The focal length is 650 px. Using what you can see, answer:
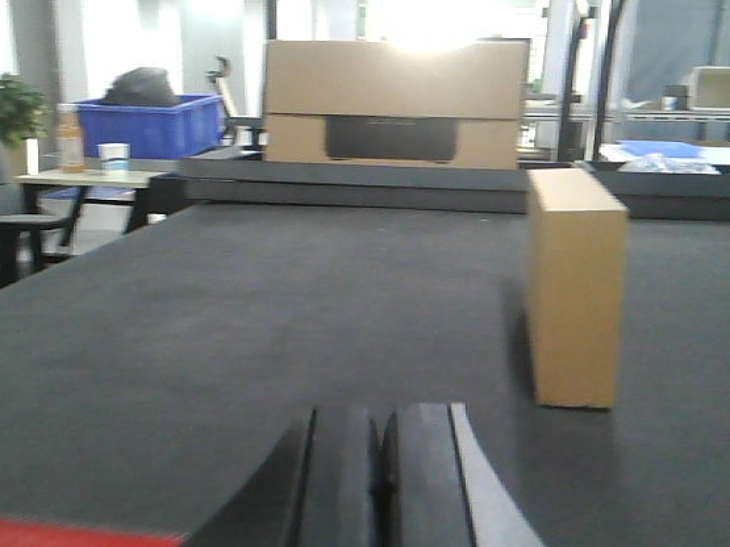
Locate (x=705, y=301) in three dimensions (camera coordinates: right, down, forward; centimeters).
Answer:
(37.3, 3.1, 71.2)

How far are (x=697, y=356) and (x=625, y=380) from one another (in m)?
0.095

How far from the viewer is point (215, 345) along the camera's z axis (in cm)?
59.6

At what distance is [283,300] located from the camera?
0.715 m

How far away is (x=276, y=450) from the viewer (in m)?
0.104

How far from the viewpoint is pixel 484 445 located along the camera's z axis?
1.430 ft

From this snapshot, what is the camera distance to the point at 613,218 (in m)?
0.430

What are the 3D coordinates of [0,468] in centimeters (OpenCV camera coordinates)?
(-22.6, 12.1, 41.0)

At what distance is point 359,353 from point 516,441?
0.589ft

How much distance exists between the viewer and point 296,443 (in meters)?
0.103

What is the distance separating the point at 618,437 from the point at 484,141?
2.556 ft

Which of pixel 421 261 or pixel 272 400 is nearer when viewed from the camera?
pixel 272 400

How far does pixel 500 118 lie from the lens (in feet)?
3.699

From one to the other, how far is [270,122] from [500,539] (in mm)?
1176

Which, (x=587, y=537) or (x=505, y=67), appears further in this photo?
(x=505, y=67)

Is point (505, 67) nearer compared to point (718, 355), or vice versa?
point (718, 355)

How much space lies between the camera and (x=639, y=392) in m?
0.510
